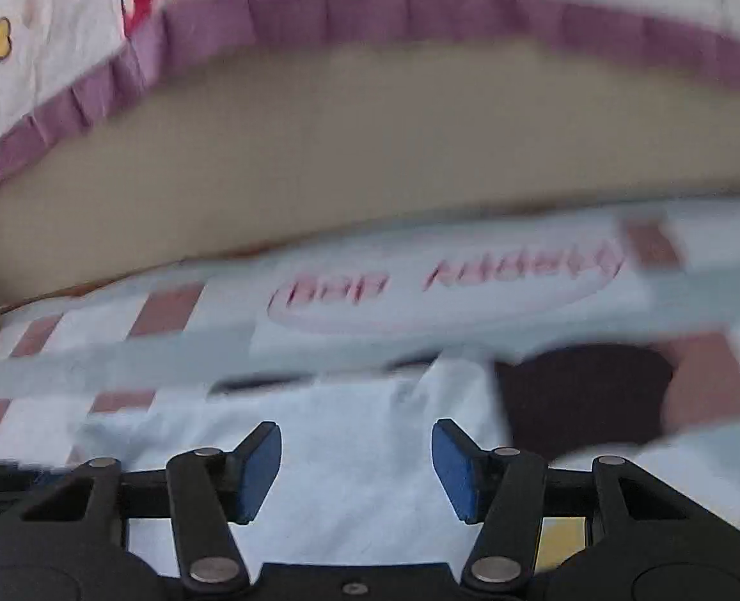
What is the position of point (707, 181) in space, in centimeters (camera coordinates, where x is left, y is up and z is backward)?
(-29.5, 10.8, -33.3)

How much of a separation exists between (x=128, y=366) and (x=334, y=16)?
0.330 meters

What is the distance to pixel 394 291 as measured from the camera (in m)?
0.350

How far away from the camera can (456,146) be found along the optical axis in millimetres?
361

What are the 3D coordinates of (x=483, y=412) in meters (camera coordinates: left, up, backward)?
(-0.062, -0.061, -0.253)

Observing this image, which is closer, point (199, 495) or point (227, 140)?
point (199, 495)

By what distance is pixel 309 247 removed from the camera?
1.406 ft

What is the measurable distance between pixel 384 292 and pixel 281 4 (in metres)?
0.226

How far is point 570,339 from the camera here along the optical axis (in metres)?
0.274

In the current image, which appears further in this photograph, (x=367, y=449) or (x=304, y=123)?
(x=304, y=123)

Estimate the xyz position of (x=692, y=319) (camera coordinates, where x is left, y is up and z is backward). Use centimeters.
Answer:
(-20.5, -0.9, -25.4)

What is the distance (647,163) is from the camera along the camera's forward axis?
1.097ft

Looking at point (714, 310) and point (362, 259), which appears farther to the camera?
point (362, 259)

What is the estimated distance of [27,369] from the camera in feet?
1.410

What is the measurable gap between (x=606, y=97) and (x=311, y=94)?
22.8cm

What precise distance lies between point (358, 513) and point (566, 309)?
0.180 m

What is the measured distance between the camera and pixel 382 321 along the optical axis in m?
0.329

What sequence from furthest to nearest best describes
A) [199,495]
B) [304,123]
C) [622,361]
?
[304,123], [622,361], [199,495]

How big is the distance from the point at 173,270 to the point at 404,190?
0.257 metres

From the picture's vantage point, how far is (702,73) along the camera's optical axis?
10.84 inches

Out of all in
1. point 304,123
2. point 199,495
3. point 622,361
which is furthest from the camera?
point 304,123

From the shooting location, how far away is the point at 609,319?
0.905ft

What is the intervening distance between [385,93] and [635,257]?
0.221 meters
